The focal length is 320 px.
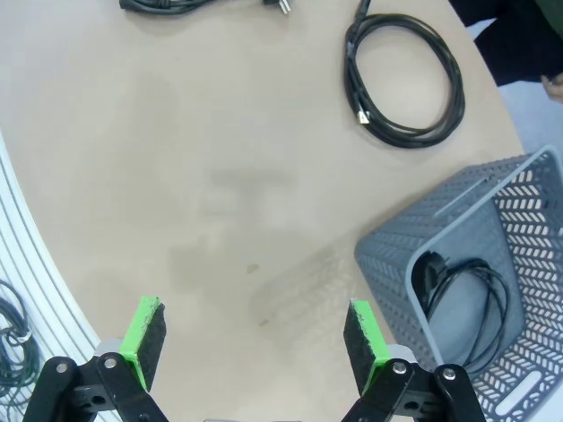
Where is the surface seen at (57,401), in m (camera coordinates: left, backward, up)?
(0.062, -0.063, -0.052)

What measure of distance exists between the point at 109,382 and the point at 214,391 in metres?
0.29

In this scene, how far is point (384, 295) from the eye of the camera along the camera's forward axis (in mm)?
294

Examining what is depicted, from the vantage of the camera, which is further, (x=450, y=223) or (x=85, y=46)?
(x=85, y=46)

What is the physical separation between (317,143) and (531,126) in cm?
178.6

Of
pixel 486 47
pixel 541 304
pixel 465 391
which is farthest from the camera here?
pixel 486 47

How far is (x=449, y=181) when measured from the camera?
13.41 inches

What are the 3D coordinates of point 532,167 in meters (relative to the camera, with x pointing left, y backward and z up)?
(-0.270, -0.274, 0.049)

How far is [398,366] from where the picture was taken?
85 millimetres

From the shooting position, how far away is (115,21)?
289 mm

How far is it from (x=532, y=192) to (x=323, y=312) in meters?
0.28

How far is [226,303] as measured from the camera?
0.32 m

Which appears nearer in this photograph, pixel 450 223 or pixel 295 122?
pixel 450 223

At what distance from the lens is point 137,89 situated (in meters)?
0.30

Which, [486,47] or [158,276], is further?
[486,47]

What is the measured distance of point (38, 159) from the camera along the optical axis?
11.13 inches

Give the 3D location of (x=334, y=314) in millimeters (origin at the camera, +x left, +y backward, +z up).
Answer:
(-57, -336, -111)

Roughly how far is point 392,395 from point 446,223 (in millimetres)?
183

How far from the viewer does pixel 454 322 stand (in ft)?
1.17

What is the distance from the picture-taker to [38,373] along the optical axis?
406mm

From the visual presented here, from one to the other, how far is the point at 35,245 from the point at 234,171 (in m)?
0.38

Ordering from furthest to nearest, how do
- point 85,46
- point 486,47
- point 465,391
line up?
point 486,47
point 85,46
point 465,391

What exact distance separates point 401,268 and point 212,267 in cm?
18.2
